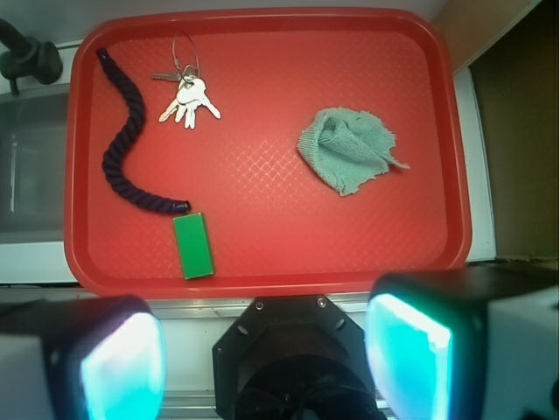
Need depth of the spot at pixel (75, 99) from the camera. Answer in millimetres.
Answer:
It's roughly 301 mm from the lens.
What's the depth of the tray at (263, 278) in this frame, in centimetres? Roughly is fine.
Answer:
About 29 cm.
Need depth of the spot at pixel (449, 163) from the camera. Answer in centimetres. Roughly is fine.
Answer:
The depth is 31 cm.
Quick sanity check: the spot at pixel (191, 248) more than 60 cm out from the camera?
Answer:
No
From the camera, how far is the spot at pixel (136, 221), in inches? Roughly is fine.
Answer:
About 12 in from the camera.
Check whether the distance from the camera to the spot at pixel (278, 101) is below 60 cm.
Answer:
Yes
